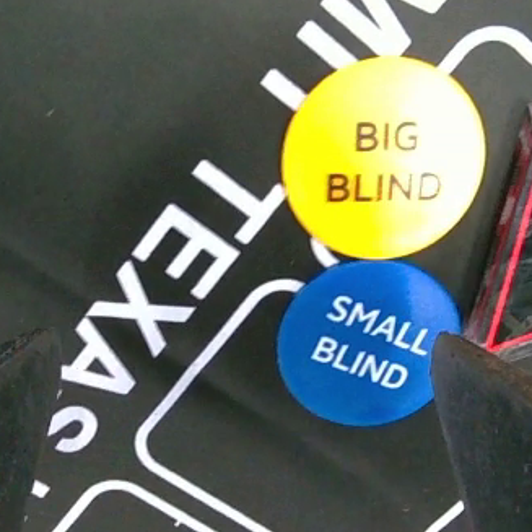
Q1. Which side of the image centre has room free of the blue disc located at [360, 327], left or right?
A1. Left.

Q2. Which direction, left or right, would a camera pan that heads toward the blue disc located at [360, 327]?
A2. Right.

